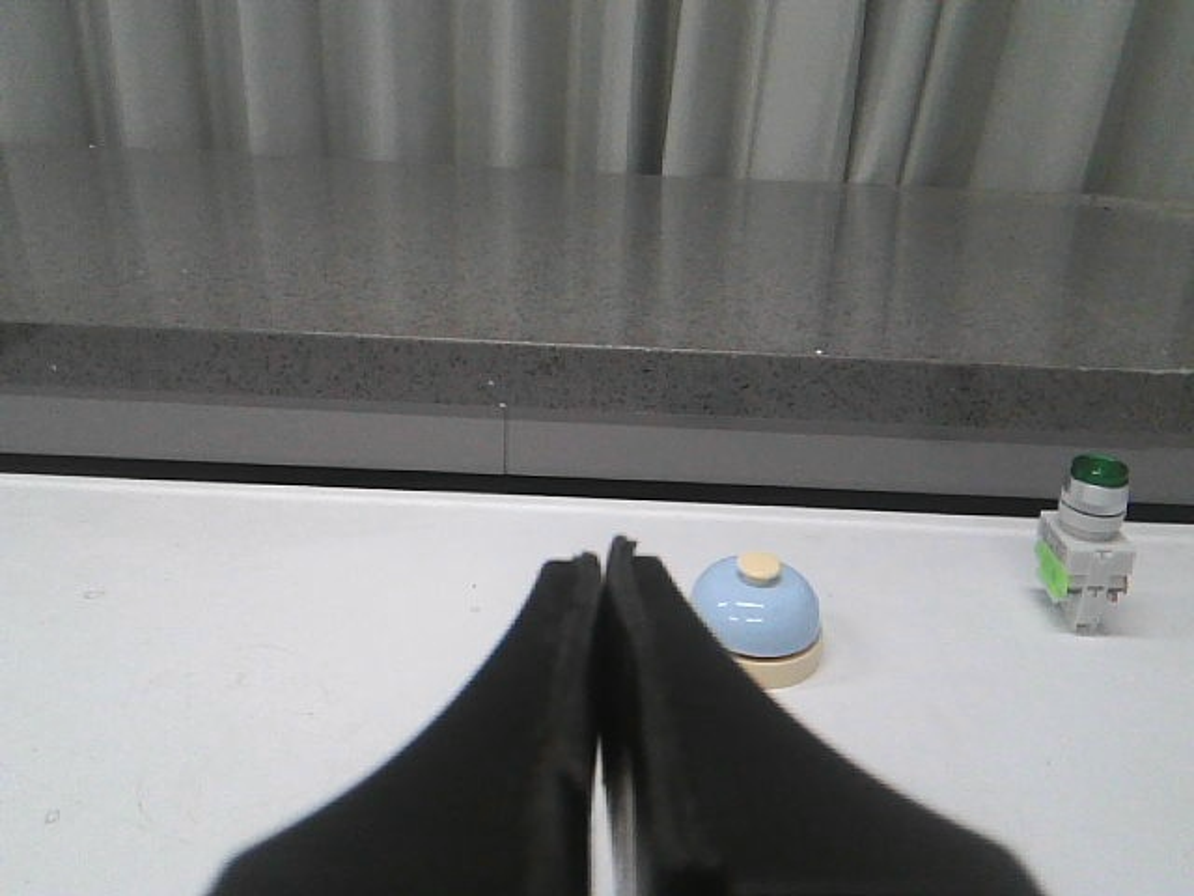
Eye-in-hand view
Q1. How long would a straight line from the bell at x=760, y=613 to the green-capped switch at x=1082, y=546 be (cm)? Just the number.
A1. 15.6

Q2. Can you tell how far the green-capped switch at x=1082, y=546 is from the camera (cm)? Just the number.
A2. 42.1

